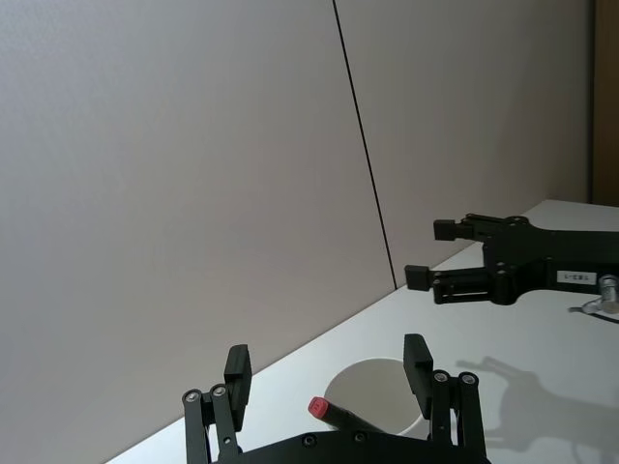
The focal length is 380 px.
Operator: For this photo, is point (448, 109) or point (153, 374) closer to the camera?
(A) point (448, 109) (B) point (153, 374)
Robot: B
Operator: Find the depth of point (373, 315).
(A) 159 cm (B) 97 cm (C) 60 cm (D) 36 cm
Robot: C
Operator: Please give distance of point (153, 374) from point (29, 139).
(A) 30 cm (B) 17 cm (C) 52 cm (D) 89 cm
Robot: A
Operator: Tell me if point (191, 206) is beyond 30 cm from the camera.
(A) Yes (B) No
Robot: A
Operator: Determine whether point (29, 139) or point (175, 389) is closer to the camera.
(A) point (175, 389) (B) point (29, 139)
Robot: B
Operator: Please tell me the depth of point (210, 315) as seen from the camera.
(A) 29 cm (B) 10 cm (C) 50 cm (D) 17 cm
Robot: C
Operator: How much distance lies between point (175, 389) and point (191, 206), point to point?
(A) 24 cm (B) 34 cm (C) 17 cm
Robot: A
